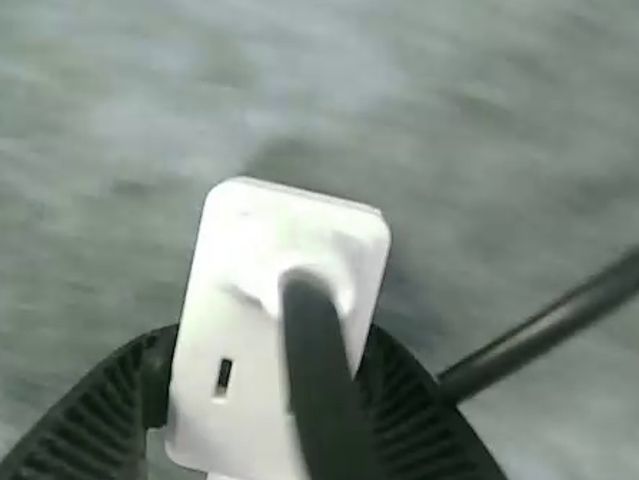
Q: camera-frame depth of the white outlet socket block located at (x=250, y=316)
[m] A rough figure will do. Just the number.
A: 0.11
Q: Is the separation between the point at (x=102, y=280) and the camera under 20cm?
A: yes
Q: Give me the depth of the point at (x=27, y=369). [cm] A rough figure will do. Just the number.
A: 15
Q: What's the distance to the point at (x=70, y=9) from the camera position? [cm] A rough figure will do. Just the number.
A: 13
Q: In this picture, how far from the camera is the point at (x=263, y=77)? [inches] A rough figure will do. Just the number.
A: 5
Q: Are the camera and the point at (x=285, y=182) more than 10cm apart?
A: yes
